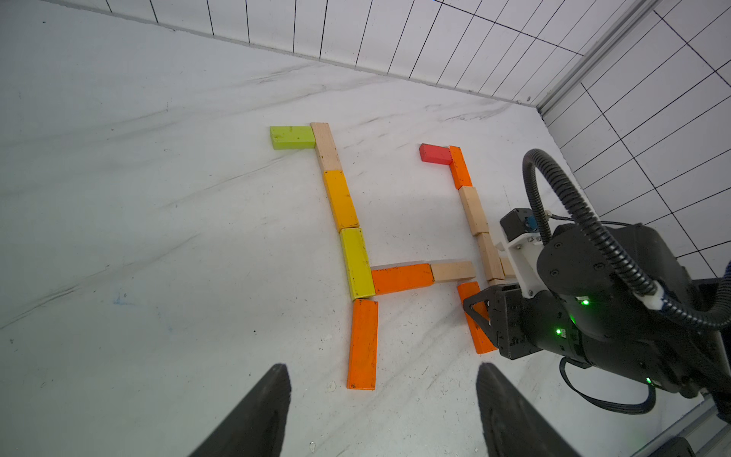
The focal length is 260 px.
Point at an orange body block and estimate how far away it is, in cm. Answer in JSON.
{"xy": [458, 167], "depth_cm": 48.2}
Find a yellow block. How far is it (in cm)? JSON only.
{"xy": [351, 235], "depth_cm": 34.2}
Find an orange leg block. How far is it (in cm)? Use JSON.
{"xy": [483, 349], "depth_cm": 34.4}
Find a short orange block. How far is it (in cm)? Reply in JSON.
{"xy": [412, 277], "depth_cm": 34.9}
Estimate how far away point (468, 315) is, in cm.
36.2
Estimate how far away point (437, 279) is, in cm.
36.1
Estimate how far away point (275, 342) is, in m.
0.273
